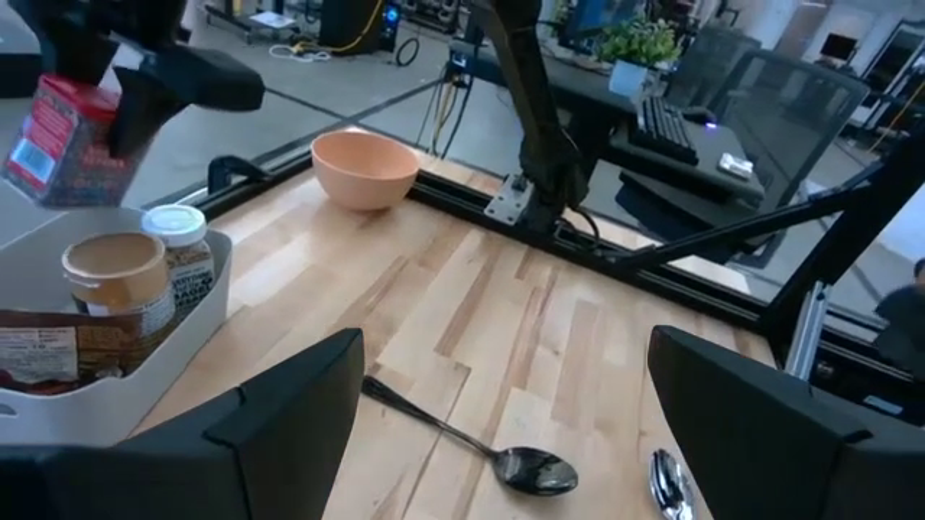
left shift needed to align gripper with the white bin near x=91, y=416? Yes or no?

Yes

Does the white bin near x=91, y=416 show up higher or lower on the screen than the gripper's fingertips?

In the image, the white bin near x=91, y=416 appears lower than the gripper's fingertips.

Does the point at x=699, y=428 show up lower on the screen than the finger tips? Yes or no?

Yes.

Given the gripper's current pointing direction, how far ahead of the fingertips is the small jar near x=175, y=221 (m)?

The small jar near x=175, y=221 is 0.265 meters ahead.

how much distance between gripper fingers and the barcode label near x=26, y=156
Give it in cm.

Approximately 38.6 centimeters.

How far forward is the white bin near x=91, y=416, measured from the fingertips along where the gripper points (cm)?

14.9 centimeters forward.

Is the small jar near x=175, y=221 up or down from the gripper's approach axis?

You'd move down.

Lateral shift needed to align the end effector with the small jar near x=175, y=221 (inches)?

For the small jar near x=175, y=221: 9.7 inches left.

